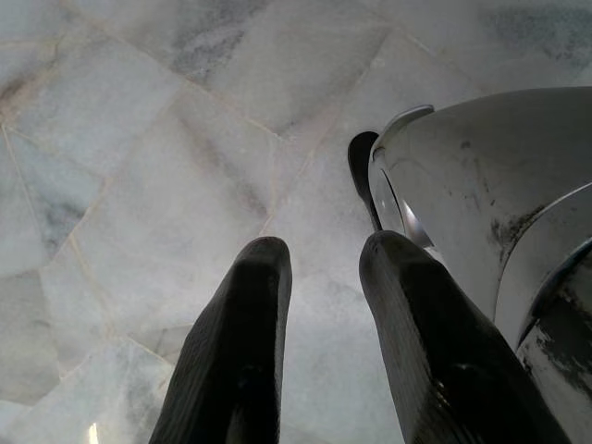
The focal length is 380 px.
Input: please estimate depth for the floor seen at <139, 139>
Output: 66.0 cm
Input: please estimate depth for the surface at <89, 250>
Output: 69.4 cm
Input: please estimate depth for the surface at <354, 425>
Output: 68.2 cm
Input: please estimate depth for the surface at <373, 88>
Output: 61.1 cm
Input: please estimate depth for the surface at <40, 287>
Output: 71.3 cm
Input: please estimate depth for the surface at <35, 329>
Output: 72.4 cm
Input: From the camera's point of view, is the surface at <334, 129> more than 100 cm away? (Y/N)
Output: N
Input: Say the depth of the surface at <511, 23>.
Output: 58.9 cm
